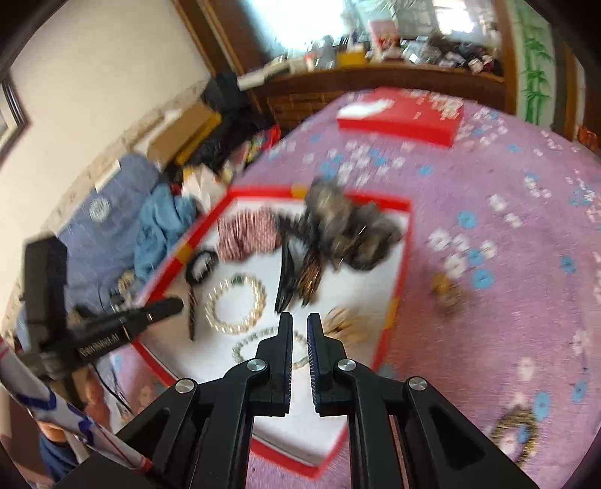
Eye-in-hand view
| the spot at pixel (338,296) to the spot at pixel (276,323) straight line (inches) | 2.4 |
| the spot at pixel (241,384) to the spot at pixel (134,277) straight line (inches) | 46.4 |
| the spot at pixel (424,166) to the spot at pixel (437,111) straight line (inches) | 7.0 |
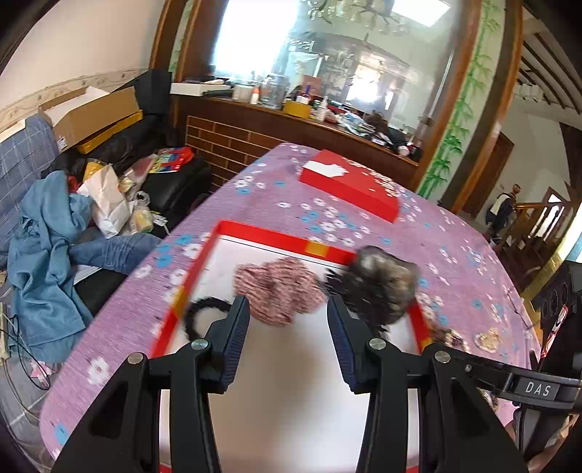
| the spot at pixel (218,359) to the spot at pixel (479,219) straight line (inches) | 197.5 |
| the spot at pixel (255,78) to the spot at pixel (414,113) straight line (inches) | 30.8 |
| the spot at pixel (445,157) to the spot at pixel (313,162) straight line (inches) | 31.2 |
